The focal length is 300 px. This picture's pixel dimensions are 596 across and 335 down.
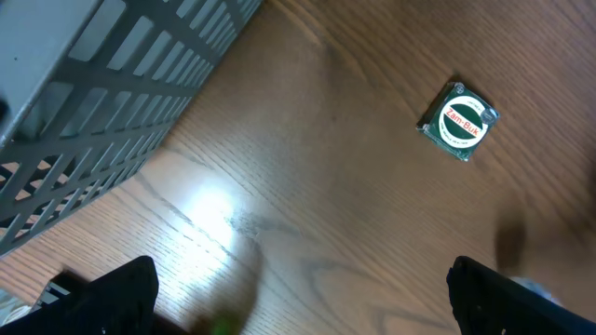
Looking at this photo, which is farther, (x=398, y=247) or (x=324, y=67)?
(x=398, y=247)

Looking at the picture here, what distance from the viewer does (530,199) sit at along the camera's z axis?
36.7cm

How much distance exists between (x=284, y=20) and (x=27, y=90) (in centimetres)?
27.8

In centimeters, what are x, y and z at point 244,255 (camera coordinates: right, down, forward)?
(-6.7, 10.5, 36.3)

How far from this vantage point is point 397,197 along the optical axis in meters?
0.360

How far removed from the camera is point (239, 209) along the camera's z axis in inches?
13.94

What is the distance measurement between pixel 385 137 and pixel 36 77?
313 millimetres

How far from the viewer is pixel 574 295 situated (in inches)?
15.34

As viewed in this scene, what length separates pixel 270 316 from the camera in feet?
1.235

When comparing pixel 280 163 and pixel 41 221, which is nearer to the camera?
pixel 41 221

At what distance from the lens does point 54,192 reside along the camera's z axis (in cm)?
16.7

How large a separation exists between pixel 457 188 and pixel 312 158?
0.587ft

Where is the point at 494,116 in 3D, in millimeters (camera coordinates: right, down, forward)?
(211, -56, 326)

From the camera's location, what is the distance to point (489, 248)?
1.230ft

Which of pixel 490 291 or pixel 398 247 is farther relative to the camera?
pixel 398 247

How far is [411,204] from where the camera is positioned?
0.362m

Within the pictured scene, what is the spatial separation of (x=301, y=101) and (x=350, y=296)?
0.805 feet

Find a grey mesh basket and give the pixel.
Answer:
(84, 102)
